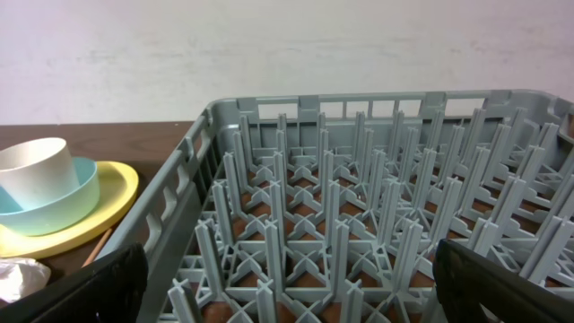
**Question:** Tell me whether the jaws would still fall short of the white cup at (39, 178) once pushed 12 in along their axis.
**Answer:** no

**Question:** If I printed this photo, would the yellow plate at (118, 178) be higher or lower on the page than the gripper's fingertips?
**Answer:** higher

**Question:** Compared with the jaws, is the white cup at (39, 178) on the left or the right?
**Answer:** left

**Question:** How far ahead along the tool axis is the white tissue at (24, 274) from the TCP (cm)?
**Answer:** around 11.7 cm

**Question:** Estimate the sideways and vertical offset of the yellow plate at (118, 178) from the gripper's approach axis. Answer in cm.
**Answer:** 24.5 cm to the left, 13.0 cm down

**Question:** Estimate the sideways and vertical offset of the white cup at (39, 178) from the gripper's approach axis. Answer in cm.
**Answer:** 27.2 cm to the left, 7.8 cm down

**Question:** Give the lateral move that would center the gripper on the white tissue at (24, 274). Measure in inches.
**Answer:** 9.1 in to the left

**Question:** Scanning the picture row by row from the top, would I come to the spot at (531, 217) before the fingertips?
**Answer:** yes

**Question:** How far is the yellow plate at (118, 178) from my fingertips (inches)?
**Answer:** around 16.1 in

